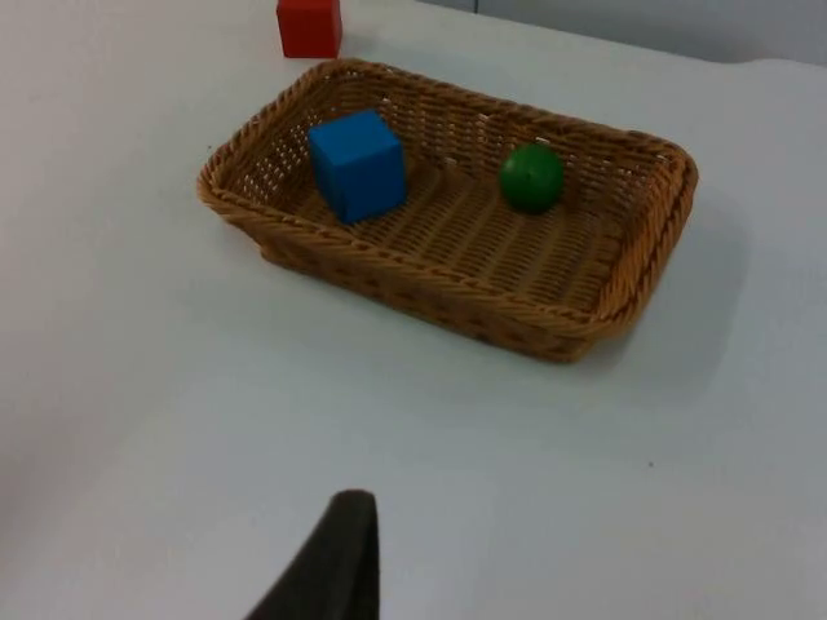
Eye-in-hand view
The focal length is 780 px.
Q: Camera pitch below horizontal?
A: 48°.
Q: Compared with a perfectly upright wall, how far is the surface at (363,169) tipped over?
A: 2°.
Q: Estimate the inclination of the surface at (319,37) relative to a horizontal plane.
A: 89°.
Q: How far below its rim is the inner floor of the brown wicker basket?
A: 51 mm.
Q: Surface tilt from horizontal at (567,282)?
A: 3°.
